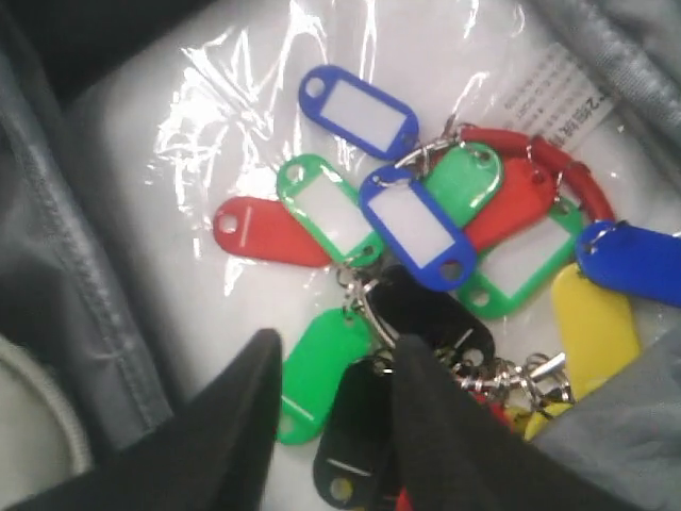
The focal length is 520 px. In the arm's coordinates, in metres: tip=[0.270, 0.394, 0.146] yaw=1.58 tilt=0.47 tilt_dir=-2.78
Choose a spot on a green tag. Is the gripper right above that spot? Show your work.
Green tag: pixel (318, 373)
Where the gripper would land: (360, 344)
Gap right in the image ≈ -0.013 m
Gap up in the image ≈ -0.010 m
Image right, in the arm's axes = (cos(yaw), sin(yaw)) = (cos(1.58), sin(1.58)) = (-0.009, 1.000)
Image up, in the arm's axes = (-sin(yaw), cos(yaw)) = (-1.000, -0.009)
Move = gap right · image right + gap up · image up = -0.013 · (-0.009, 1.000) + (-0.010) · (-1.000, -0.009) = (0.010, -0.013) m
Target = tip + move = (0.270, 0.394) + (0.010, -0.013) = (0.280, 0.381) m
Distance to move = √(0.010² + (-0.013)²) = 0.016 m
Lined up (within 0.02 m)? 0.016 < 0.02, so yes
